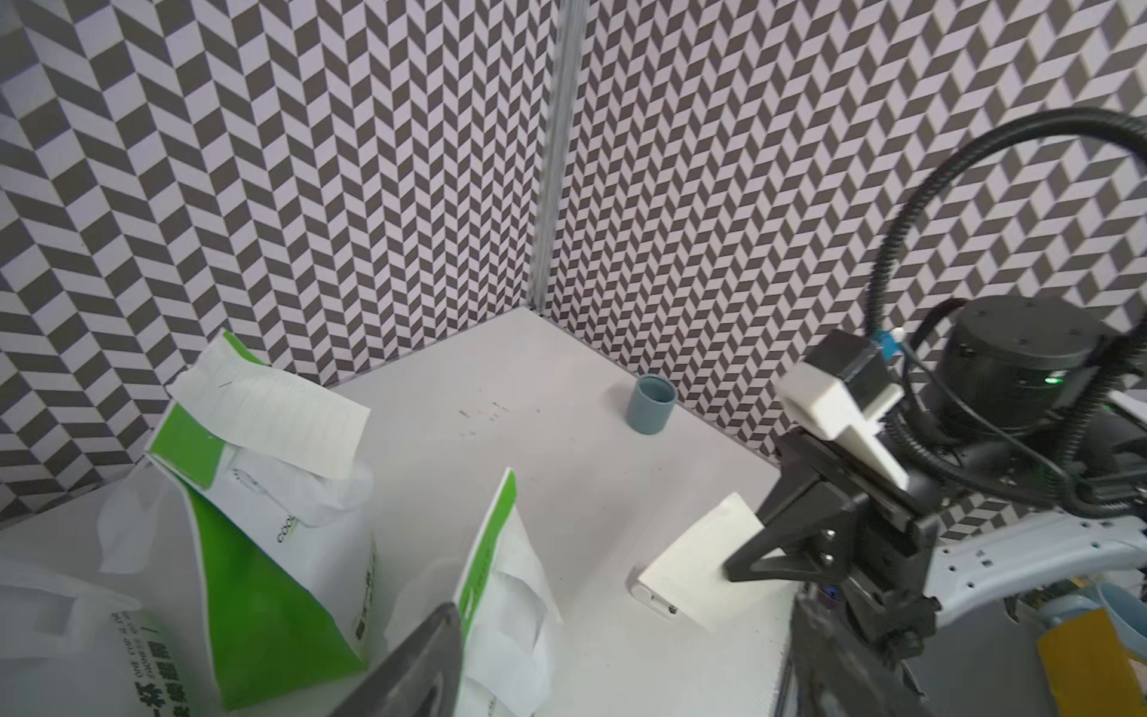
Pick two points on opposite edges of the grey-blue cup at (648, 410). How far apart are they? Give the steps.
Actual size ≈ 9.8 cm
Opposite edges: (641, 433), (661, 376)
Size in pixels = √((661 - 641)² + (433 - 376)²) = 60 px
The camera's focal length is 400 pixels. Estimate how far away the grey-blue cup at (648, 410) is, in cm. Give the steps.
Depth = focal length × actual size / size in pixels = 400 × 9.8 / 60 = 65.3 cm
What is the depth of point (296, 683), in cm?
34.6
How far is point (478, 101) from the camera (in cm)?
59.7
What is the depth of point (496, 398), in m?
0.660
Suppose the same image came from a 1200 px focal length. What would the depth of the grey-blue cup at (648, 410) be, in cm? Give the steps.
Depth = focal length × actual size / size in pixels = 1200 × 9.8 / 60 = 196.0 cm
